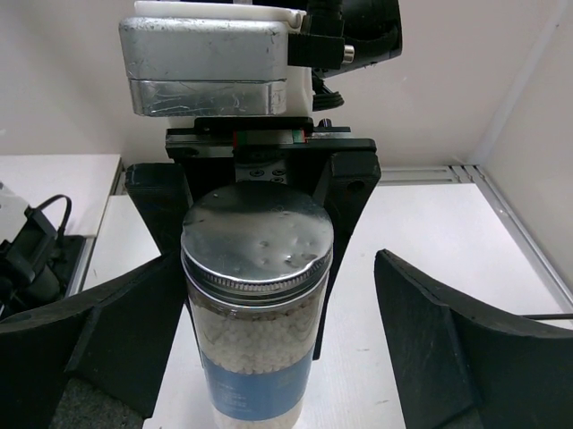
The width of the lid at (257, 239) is 0.05 m.
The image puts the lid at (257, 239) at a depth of 0.13 m.
